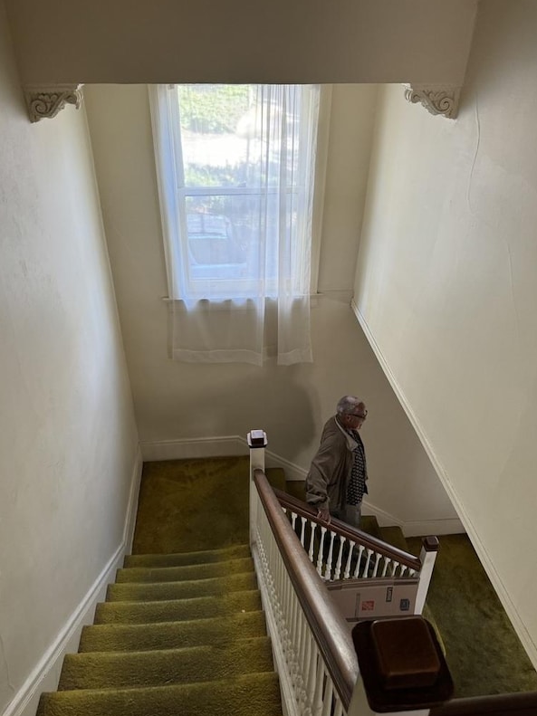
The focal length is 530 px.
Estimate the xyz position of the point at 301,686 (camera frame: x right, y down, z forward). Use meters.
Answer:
(0.10, 0.99, 1.59)

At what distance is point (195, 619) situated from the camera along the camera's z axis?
2461mm

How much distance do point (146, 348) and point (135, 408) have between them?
0.59 metres

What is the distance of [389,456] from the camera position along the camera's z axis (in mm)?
4600

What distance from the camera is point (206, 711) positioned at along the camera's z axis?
180 centimetres

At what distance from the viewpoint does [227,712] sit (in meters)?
1.80

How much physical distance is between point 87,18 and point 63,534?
6.48 feet

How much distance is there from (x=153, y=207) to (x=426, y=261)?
179 centimetres

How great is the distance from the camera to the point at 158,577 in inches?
123

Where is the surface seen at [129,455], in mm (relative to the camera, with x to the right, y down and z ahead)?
(-1026, 719, 3867)

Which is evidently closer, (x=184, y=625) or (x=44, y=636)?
(x=44, y=636)

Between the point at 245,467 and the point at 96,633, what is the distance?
84.4 inches

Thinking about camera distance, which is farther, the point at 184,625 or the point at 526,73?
the point at 184,625

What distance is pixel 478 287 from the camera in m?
1.98

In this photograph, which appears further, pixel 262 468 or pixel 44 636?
pixel 262 468

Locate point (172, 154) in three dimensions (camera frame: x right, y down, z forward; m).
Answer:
(-0.57, -1.22, 3.15)

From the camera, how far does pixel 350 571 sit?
3138 mm

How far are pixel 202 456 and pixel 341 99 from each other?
2.92 metres

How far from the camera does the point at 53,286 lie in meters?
2.17

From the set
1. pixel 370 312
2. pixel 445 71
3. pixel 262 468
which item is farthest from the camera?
pixel 370 312

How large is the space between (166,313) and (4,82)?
2107 mm

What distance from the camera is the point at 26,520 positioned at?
179 centimetres

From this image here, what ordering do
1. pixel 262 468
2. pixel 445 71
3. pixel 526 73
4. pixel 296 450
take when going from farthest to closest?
1. pixel 296 450
2. pixel 262 468
3. pixel 445 71
4. pixel 526 73
